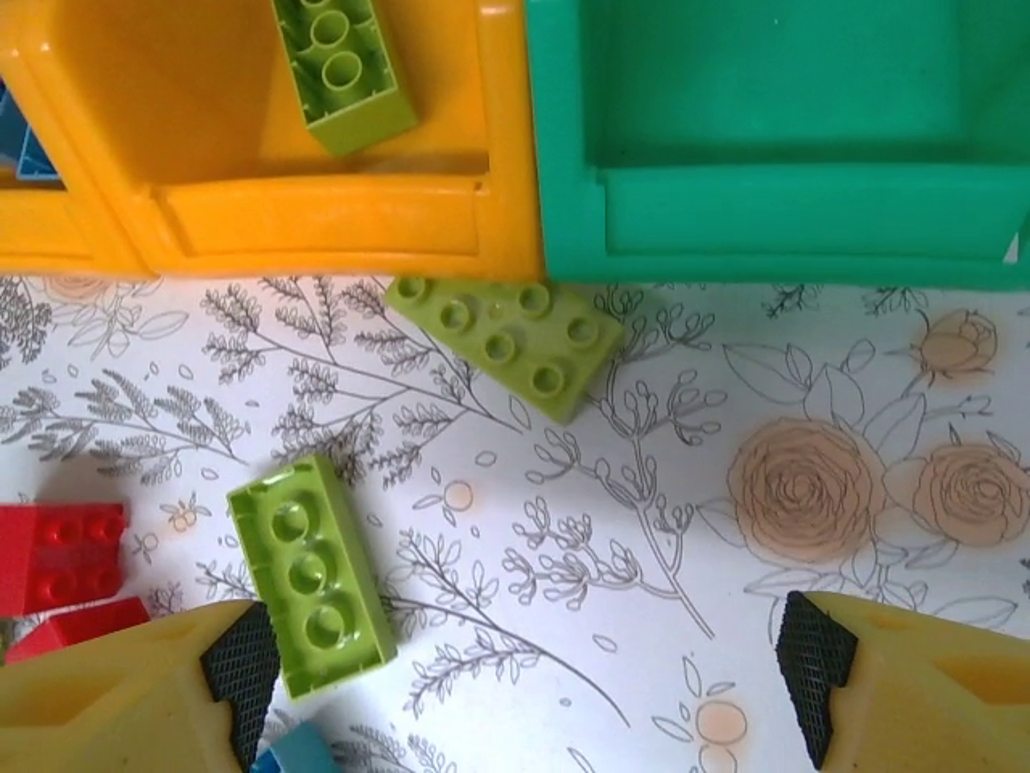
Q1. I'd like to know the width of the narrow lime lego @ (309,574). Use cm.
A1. Around 3.4 cm.

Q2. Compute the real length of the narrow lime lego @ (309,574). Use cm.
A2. Around 6.4 cm.

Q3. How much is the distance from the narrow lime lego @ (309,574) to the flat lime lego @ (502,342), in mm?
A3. Around 91 mm.

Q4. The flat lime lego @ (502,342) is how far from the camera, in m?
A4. Around 0.172 m.

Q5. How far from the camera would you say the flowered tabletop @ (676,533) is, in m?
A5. Around 0.174 m.

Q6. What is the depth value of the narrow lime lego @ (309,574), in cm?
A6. Around 18.7 cm.

